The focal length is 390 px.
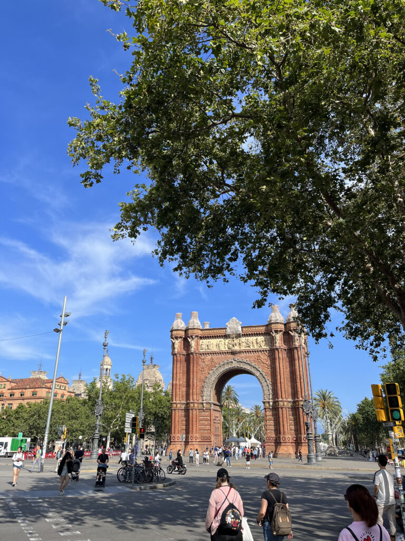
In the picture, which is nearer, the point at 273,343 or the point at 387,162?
the point at 387,162

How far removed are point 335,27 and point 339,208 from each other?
5.57 meters

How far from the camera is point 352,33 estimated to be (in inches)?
305

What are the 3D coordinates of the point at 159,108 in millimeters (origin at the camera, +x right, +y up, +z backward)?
(-955, 3602, -8742)

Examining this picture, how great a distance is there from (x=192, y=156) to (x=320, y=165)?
11.8 ft

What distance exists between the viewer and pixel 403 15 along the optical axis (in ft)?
23.1

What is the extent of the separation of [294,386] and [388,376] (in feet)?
38.5

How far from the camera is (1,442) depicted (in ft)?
156

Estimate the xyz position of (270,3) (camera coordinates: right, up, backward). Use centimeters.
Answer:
(140, 547, -807)

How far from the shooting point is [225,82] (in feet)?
29.0

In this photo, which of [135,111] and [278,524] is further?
[135,111]

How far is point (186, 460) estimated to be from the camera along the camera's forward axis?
39750mm

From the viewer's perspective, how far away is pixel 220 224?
1182cm

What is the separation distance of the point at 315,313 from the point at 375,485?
21.4ft

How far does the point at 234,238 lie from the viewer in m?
12.1

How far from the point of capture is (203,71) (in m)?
8.45

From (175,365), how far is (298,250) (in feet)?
118

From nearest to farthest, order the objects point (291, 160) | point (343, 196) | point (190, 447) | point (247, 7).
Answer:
point (247, 7) < point (291, 160) < point (343, 196) < point (190, 447)

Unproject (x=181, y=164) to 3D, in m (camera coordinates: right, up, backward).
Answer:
(-0.57, 2.80, -10.41)

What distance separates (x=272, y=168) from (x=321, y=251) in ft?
13.2

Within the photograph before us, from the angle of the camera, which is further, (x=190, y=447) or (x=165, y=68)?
(x=190, y=447)

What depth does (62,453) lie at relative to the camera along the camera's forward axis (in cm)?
2709

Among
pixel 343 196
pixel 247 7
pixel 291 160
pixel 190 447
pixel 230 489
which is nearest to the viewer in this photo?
pixel 230 489
